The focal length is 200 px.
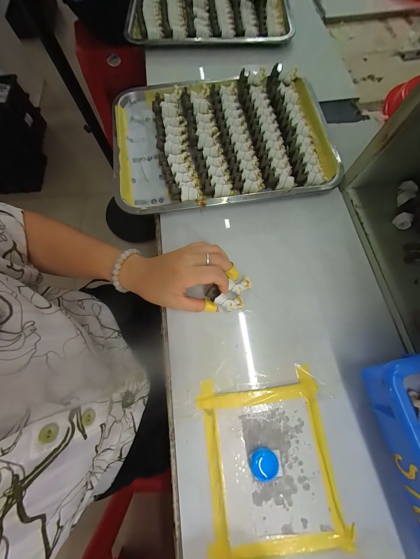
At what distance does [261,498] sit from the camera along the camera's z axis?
0.701 feet

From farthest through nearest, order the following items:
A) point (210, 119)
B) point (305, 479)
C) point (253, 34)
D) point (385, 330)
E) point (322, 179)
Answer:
point (253, 34), point (210, 119), point (322, 179), point (385, 330), point (305, 479)

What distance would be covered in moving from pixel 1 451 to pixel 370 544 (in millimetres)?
348

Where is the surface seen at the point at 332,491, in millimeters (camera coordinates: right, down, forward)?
(130, 226, 214)

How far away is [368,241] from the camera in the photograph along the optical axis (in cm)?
28.7

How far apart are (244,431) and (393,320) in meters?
0.231

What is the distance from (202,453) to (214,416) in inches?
1.57

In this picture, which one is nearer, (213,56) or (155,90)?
(155,90)

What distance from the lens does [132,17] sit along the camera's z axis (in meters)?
0.461

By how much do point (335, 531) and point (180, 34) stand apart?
813 millimetres

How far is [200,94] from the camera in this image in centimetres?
36.1

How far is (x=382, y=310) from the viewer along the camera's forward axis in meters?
0.264

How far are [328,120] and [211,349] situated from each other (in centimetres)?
43.8

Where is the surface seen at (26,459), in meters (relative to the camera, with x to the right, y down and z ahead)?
(-0.134, 0.132, 0.147)

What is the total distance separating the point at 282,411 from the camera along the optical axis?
0.773 feet

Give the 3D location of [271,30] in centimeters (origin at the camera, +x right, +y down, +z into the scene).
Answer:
(12.1, -49.5, 39.9)

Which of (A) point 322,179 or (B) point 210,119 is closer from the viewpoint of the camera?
(A) point 322,179

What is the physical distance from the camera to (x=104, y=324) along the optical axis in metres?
0.306

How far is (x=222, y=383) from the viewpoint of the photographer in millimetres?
246

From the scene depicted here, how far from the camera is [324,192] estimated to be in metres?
0.306

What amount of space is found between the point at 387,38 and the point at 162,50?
495mm

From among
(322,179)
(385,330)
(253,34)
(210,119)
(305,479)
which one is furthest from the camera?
(253,34)

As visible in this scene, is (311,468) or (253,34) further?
(253,34)
